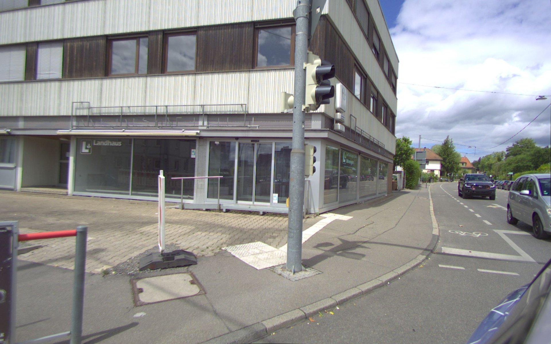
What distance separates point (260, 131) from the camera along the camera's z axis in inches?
358

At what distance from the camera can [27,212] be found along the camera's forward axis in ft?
23.9

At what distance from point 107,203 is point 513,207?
43.7 feet

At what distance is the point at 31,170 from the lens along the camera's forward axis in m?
12.4

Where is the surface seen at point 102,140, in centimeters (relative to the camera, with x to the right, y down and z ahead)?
(-751, -122, 1259)

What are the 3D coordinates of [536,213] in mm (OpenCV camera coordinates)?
(6850, 1111, 7373)

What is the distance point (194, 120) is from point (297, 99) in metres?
6.57

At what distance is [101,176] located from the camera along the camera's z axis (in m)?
12.6

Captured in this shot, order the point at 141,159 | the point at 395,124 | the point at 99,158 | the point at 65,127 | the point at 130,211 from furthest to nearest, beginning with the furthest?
the point at 395,124 > the point at 141,159 > the point at 99,158 > the point at 65,127 > the point at 130,211

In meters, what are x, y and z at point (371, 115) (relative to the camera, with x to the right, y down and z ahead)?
(5.11, -2.64, 14.61)

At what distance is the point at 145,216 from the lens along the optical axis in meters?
7.40

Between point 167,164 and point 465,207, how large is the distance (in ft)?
52.6

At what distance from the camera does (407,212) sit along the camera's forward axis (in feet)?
35.2

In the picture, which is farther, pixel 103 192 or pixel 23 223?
pixel 103 192

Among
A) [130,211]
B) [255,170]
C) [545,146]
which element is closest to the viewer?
[130,211]

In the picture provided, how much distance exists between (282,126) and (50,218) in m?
6.62

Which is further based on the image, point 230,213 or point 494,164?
point 494,164

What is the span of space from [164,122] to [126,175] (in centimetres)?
533

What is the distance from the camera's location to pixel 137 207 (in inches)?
349

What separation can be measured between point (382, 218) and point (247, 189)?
486cm

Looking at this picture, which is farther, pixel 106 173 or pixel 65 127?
pixel 106 173

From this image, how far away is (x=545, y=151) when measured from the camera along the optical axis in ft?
179

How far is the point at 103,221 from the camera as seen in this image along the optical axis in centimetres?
663
